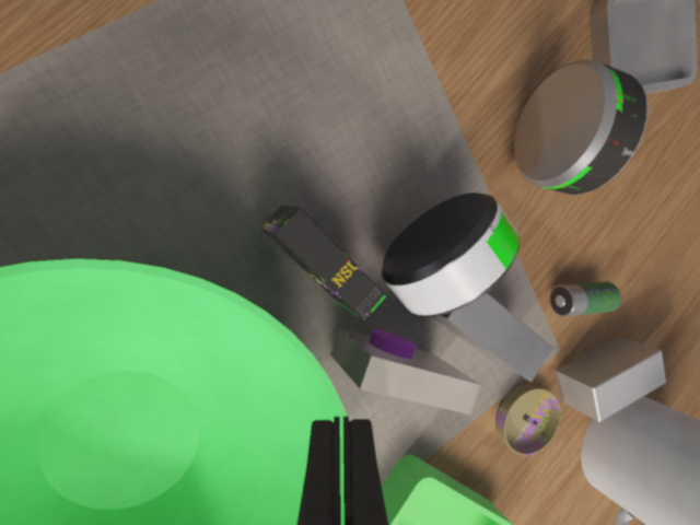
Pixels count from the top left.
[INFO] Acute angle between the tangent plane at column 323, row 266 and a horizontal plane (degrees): 0
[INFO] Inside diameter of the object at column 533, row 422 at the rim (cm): 5.5
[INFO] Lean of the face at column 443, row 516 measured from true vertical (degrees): 90
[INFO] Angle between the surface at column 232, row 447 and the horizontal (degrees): 40
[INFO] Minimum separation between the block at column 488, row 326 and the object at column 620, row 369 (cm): 6.5
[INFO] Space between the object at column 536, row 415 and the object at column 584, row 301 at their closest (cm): 6.2
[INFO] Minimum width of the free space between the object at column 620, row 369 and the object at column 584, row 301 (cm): 3.8
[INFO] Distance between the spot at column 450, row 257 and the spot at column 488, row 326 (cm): 8.0
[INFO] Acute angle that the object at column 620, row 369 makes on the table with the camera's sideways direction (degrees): 18
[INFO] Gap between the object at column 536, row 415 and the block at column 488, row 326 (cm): 3.6
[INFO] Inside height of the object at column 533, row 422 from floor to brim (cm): 1.0
